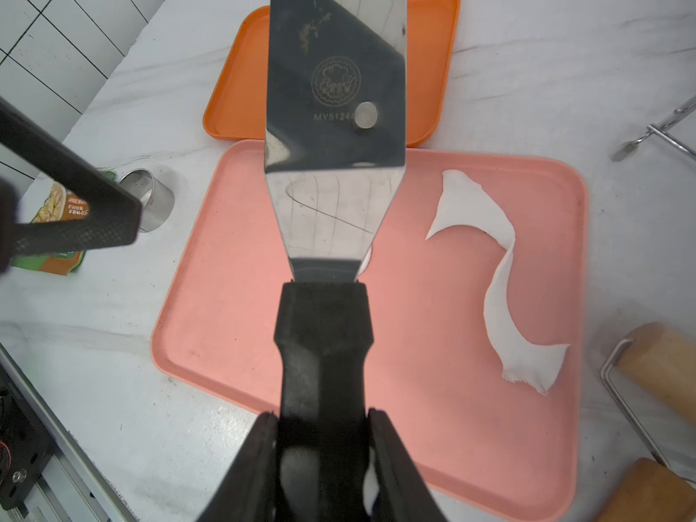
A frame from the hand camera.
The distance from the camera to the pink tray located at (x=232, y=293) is 31.0 cm.
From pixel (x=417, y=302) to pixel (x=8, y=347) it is 52.4 cm.
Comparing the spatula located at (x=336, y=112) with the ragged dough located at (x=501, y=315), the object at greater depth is the ragged dough.
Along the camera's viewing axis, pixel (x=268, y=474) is 7.2 cm out.
